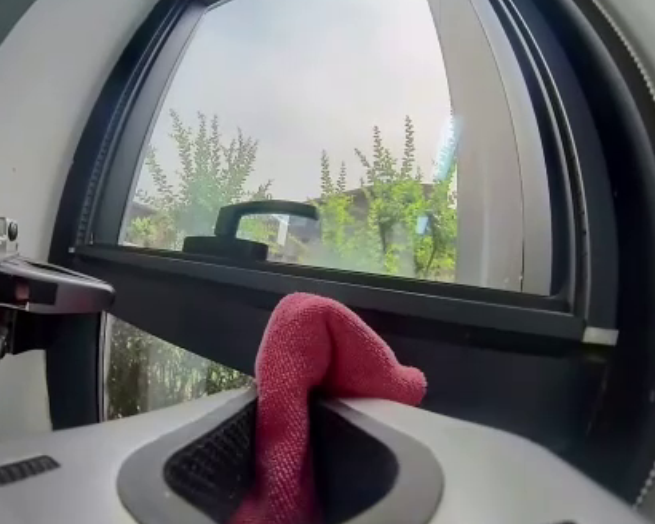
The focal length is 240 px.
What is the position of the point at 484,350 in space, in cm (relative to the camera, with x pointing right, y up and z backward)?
(11.2, -6.0, -15.3)

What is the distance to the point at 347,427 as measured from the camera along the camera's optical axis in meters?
0.070

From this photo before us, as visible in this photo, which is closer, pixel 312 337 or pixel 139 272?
pixel 312 337

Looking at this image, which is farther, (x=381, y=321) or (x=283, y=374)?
(x=381, y=321)

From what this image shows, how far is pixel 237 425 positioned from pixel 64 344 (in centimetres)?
55.4

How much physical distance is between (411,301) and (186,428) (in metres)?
0.148

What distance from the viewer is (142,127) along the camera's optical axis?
1.307ft

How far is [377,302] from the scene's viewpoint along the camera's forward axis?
0.551 ft

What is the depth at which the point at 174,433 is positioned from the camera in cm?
4.9

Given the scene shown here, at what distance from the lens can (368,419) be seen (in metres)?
0.069

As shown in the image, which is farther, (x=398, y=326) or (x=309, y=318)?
(x=398, y=326)

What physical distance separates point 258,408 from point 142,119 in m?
0.614

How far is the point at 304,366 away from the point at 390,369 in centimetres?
3.6

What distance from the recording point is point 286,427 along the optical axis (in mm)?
77

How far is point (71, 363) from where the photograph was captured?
0.308 meters

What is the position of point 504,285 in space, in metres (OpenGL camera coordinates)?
(0.203, -0.024, -0.252)

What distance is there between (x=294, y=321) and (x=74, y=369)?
23.53 inches

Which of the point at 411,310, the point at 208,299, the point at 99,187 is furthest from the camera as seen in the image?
the point at 99,187

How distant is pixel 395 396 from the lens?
0.089m

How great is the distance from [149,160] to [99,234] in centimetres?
19.6

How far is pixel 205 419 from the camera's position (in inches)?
2.39

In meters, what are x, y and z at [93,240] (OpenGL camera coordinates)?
(-0.435, 0.048, -0.327)

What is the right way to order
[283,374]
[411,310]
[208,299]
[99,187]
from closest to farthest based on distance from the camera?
[283,374] → [411,310] → [208,299] → [99,187]
